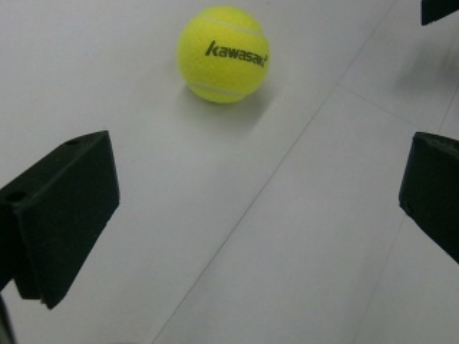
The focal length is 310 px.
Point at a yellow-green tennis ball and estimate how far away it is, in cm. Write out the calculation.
Location: (223, 45)
Opposite edges: (182, 75), (262, 34)
Apparent span = √((262 - 182)² + (75 - 34)²) = 90 px
Real span ≈ 6.1 cm
Depth = focal length × real span / apparent span = 310 × 6.1 / 90 = 21.0 cm
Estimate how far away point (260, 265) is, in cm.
19.1
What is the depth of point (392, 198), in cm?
22.5
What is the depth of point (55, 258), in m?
0.065
